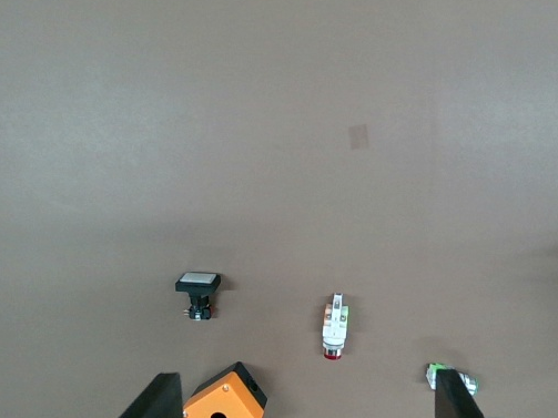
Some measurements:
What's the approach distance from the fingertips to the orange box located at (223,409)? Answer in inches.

About 13.8 inches

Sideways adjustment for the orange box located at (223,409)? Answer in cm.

Left by 13.3 centimetres

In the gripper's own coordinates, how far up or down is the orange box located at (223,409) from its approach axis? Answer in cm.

Down by 20.7 centimetres

